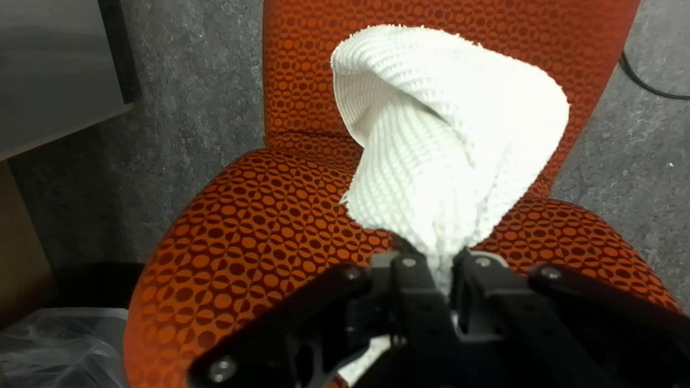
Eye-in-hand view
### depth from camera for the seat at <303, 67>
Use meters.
roughly 0.606 meters

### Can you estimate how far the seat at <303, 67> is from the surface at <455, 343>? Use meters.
roughly 0.572 meters

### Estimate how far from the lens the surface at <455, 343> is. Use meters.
roughly 0.085 meters

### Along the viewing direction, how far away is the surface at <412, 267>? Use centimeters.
roughly 12.4 centimeters

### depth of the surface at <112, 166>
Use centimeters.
roughly 132.4 centimeters

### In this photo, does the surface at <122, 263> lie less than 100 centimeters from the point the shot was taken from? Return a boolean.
false

